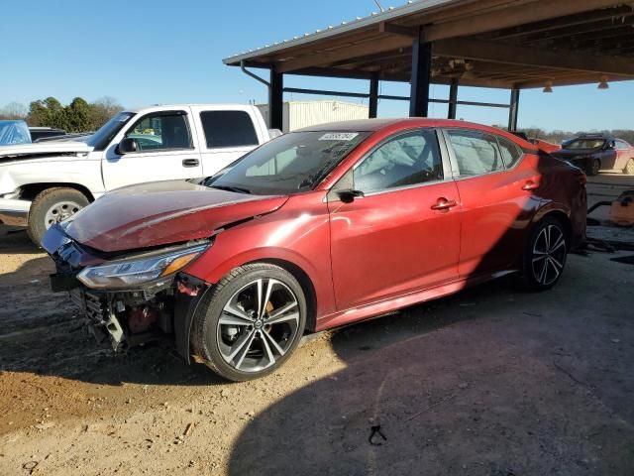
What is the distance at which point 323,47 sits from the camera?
13523 mm

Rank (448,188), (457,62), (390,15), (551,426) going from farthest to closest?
(457,62) > (390,15) > (448,188) > (551,426)

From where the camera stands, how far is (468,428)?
2787 millimetres

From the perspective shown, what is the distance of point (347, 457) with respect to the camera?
2562 millimetres

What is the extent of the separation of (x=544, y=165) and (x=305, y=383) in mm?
3229

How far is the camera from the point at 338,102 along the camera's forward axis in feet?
121

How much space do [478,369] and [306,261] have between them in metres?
1.38

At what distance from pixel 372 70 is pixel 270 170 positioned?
1538 cm

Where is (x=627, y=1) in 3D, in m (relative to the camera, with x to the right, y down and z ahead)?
(5.07, -3.86, 8.38)

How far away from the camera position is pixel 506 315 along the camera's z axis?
14.6 ft

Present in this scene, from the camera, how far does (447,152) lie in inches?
168

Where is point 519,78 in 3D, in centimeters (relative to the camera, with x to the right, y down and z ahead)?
(774, -607, 1958)

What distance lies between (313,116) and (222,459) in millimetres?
33625

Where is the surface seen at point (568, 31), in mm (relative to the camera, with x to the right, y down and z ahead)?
(6009, -4942, 12266)

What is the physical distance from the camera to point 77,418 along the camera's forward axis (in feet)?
9.68

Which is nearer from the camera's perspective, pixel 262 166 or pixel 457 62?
pixel 262 166

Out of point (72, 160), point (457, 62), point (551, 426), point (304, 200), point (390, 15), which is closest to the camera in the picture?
point (551, 426)

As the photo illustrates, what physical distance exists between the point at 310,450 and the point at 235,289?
3.35 ft

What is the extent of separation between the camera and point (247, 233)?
3154 millimetres

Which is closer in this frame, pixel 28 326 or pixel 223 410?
pixel 223 410

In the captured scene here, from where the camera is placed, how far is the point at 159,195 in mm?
3727

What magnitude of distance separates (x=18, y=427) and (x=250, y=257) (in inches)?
62.9

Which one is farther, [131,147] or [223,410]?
[131,147]
